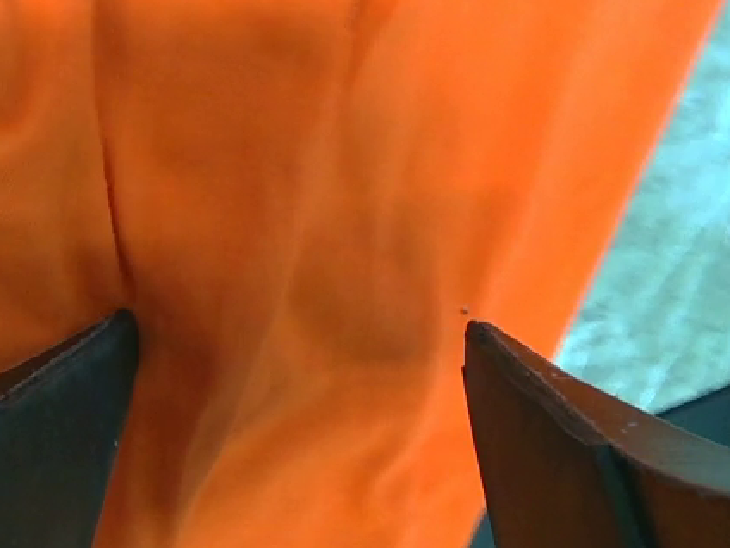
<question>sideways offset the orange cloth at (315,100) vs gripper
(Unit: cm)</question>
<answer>0.4 to the right</answer>
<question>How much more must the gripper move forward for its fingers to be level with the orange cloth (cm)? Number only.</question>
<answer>4.4</answer>
